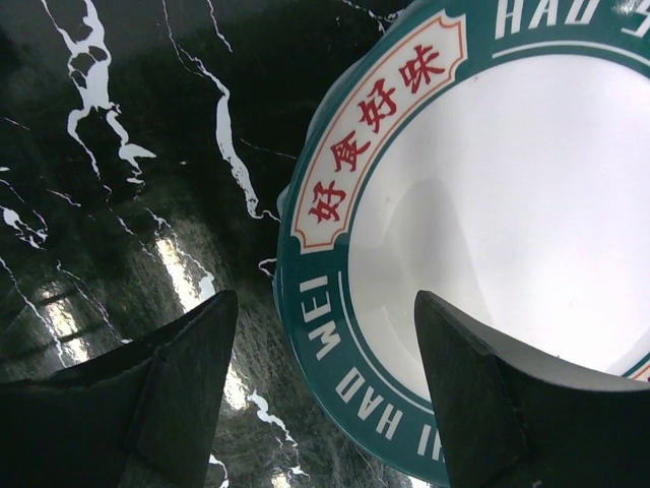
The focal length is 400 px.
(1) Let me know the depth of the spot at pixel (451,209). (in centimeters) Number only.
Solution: 15.2
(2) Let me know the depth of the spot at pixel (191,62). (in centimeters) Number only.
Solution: 14.7
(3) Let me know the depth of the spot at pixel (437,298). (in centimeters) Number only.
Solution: 13.1
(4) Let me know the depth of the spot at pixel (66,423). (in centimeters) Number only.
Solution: 5.3
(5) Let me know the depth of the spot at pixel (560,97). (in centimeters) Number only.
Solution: 13.9
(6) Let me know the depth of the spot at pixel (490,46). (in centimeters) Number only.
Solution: 12.5
